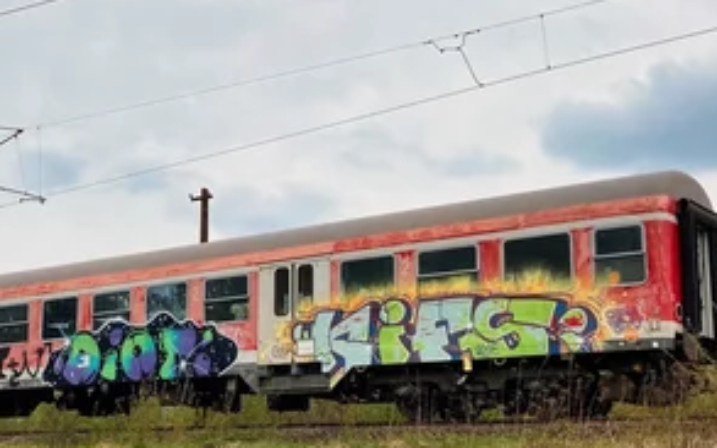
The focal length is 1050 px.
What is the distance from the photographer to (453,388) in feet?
48.9

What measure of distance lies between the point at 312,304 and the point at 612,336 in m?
4.78

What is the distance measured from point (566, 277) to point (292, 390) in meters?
4.80

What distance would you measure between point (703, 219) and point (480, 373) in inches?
139

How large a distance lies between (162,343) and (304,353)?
3.10 meters

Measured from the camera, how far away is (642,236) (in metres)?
13.7

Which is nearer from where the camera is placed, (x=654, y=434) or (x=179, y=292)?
(x=654, y=434)

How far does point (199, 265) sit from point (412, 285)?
172 inches

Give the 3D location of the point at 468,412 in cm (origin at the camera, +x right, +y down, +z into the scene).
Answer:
(148, 257, 1448)

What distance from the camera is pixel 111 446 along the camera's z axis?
12.7 m

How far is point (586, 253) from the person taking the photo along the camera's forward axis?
1404 centimetres

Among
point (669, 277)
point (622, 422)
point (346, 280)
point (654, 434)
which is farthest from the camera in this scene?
point (346, 280)

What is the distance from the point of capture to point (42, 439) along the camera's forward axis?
1411 centimetres

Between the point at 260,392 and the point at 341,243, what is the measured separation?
277 cm

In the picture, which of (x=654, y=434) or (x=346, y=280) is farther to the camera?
(x=346, y=280)

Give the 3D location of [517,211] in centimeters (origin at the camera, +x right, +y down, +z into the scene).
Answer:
(214, -15, 1468)

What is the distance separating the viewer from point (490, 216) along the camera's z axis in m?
14.9

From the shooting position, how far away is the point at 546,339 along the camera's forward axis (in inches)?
556

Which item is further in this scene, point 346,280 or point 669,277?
point 346,280

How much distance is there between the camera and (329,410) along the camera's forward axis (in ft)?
54.1

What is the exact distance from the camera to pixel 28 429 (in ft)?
54.3

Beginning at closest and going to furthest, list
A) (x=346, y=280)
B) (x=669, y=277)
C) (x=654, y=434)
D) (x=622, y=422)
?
(x=654, y=434), (x=622, y=422), (x=669, y=277), (x=346, y=280)

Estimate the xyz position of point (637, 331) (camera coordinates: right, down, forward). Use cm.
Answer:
(344, 135, 1353)
